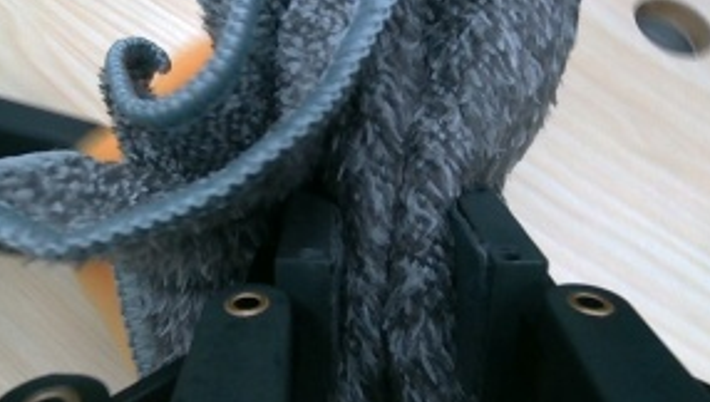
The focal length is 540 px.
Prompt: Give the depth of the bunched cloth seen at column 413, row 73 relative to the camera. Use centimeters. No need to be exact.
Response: 9 centimeters

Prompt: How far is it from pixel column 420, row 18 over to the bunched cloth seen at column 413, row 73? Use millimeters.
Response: 10 millimeters

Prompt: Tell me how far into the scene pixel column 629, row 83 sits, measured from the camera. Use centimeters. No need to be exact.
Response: 30 centimeters

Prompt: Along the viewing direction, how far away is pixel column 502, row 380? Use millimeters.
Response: 79 millimeters

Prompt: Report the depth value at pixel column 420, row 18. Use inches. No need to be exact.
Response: 4 inches

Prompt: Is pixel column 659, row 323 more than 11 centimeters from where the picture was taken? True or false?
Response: true

